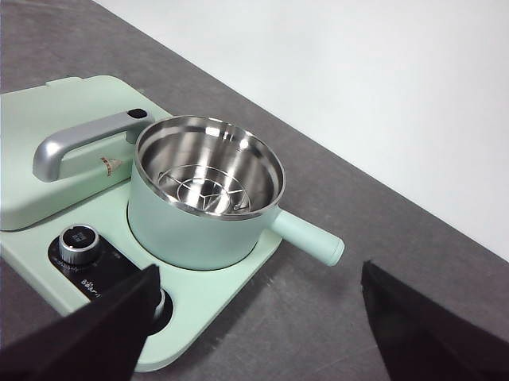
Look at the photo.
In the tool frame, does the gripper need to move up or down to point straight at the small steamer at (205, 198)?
down
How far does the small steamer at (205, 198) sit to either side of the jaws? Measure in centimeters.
left 6.2 centimeters
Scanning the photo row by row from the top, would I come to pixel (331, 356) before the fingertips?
no
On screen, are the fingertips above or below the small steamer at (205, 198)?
below
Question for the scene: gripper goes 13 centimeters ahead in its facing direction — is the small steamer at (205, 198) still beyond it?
yes
